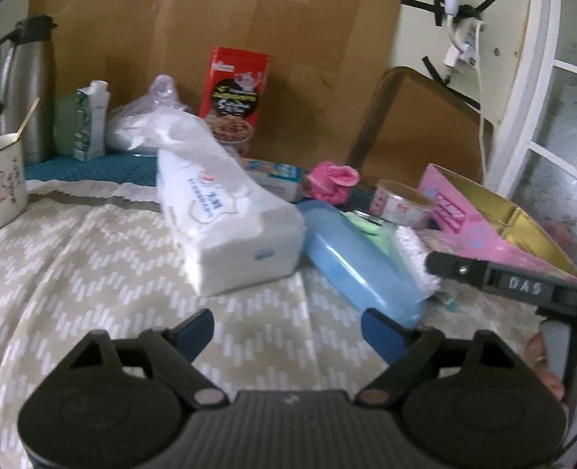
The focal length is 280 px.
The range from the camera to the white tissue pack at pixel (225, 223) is 17.7 cm.
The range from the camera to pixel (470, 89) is 50.6 cm.
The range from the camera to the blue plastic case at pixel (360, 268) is 21.0 cm.
